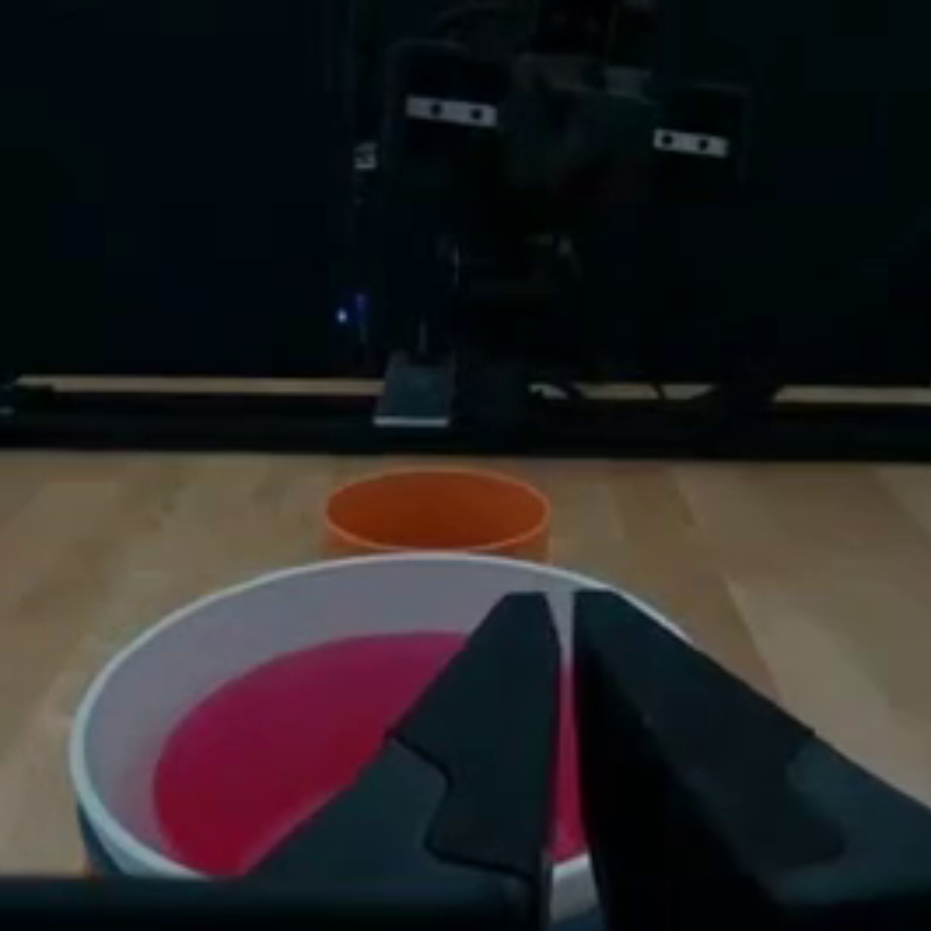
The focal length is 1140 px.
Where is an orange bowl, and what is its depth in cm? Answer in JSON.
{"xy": [414, 509], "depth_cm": 43.3}
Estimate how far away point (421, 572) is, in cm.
33.6
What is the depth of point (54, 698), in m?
0.453
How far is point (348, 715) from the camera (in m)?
0.325
